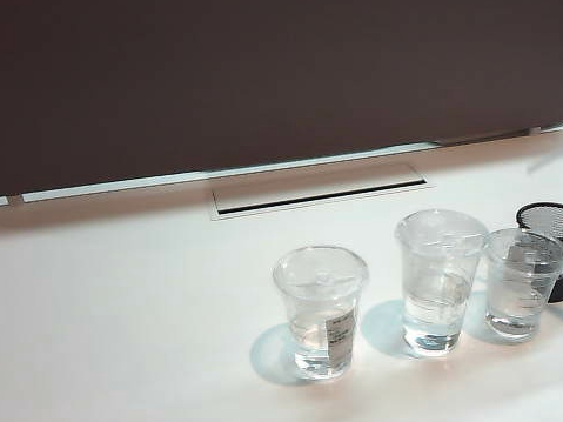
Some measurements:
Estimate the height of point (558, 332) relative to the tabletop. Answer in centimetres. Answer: roughly 0.0 centimeters
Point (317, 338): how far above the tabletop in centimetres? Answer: roughly 6.3 centimeters
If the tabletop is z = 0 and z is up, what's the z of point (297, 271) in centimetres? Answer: roughly 12.5 centimeters
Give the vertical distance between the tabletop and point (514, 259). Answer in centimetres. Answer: roughly 10.8 centimeters
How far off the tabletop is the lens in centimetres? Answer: roughly 43.5 centimeters
